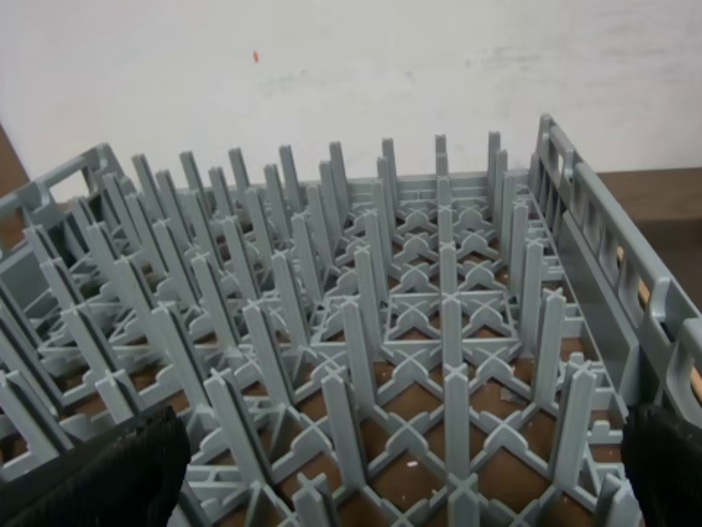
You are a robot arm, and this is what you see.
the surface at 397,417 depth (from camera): 0.269 metres.
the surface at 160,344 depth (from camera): 0.357 metres.
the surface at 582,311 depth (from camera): 0.328 metres.
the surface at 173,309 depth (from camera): 0.268 metres.
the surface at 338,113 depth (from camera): 0.573 metres.
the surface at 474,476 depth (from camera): 0.226 metres.
